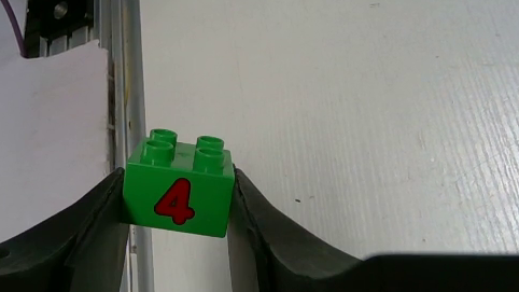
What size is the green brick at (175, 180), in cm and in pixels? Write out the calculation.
Physical size ≈ 3.1 cm
Edge pixels: (125, 173), (231, 189)
Size in the image = √((231 - 125)² + (189 - 173)²) = 107 px
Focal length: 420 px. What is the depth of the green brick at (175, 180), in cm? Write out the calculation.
Distance = focal length × physical size / size in the image = 420 × 3.1 / 107 = 12.2 cm
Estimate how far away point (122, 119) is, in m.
0.40
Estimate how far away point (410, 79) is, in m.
0.28
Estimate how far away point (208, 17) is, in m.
0.37
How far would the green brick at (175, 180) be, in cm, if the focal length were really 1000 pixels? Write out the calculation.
Distance = focal length × physical size / size in the image = 1000 × 3.1 / 107 = 29.0 cm
